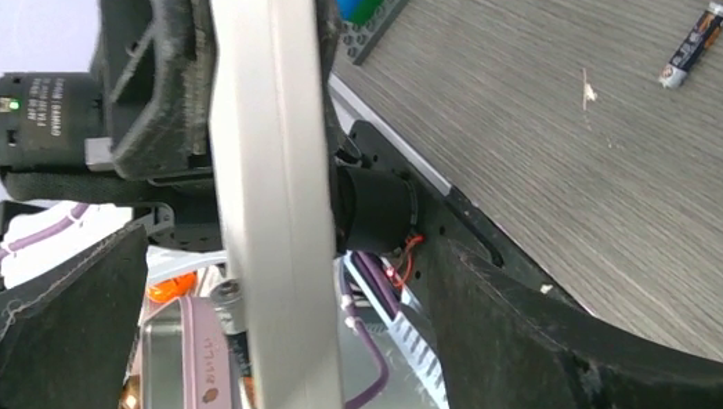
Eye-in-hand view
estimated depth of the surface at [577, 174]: 0.355 m.
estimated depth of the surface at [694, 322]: 0.298 m.
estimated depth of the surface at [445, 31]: 0.454 m.
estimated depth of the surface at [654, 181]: 0.318 m.
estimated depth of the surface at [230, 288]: 0.130 m.
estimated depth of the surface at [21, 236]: 0.422 m.
